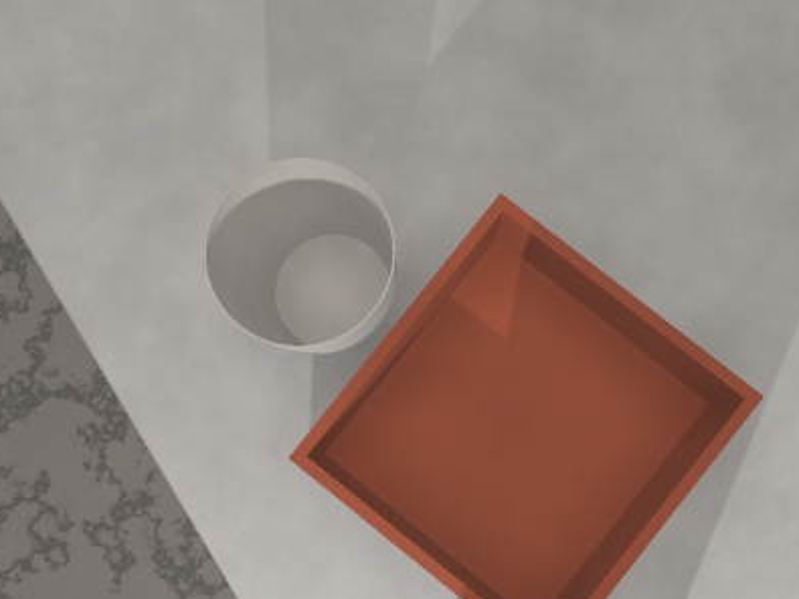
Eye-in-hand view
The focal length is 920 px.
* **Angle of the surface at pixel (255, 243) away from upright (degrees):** 5
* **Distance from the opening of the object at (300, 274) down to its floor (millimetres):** 127
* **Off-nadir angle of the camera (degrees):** 9
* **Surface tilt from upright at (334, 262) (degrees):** 90
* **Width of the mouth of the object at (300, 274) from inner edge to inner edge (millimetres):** 90
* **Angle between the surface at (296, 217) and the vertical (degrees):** 5
